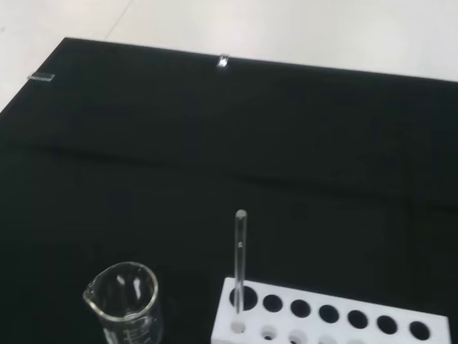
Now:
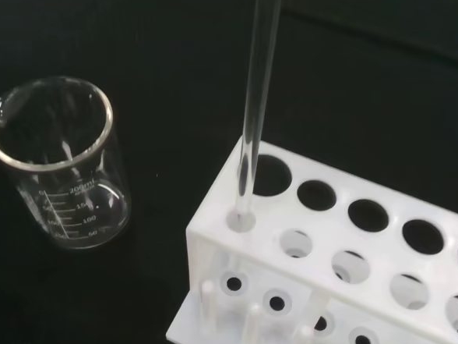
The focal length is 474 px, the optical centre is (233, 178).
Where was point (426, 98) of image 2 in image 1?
[325, 217]
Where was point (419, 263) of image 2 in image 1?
[329, 330]
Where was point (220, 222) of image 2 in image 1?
[228, 330]
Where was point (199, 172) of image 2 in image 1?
[198, 293]
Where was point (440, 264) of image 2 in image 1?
[339, 328]
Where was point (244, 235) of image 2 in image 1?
[242, 334]
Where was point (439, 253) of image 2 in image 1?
[338, 323]
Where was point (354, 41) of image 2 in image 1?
[275, 184]
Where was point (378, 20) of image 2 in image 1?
[288, 167]
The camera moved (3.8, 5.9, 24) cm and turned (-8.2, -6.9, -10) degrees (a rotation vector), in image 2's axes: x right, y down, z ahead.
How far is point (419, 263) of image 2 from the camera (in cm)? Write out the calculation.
In image 1: (329, 330)
Lens distortion: small
Without the rotation = (329, 330) rotated by (8.2, 6.9, 10) degrees = (363, 280)
Shift in x = 363 - 419 = -56 px
Pixels from centre = 363 - 233 = 130 px
Depth = (focal length * move right - pixels from centre * move ahead) / shift = (474 * 3.8 - 130 * 24) / (-56) = (1801.2 - 3120) / (-56) = -1318.8 / (-56) = 23.6 cm
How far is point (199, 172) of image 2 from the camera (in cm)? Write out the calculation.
In image 1: (198, 293)
Lens distortion: small
Without the rotation = (198, 293) rotated by (8.2, 6.9, 10) degrees = (242, 220)
Shift in y = 220 - 172 = 48 px
Pixels from centre = 220 - 178 = 42 px
Depth = (focal length * move down - pixels from centre * move ahead) / shift = (474 * 5.9 - 42 * 24) / 48 = (2796.6 - 1008) / 48 = 1788.6 / 48 = 37.3 cm
